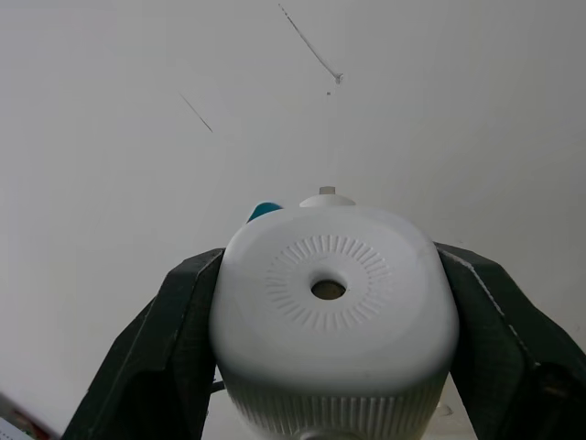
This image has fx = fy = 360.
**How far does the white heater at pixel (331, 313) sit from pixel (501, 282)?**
34 millimeters.

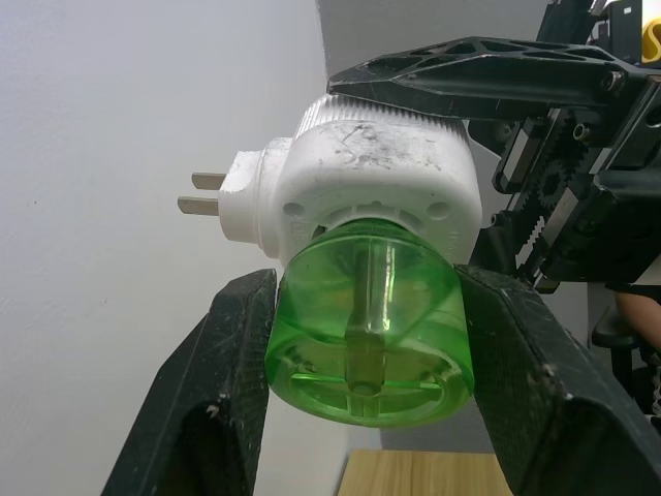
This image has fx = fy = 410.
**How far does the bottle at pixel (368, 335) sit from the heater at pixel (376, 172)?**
35 millimeters.

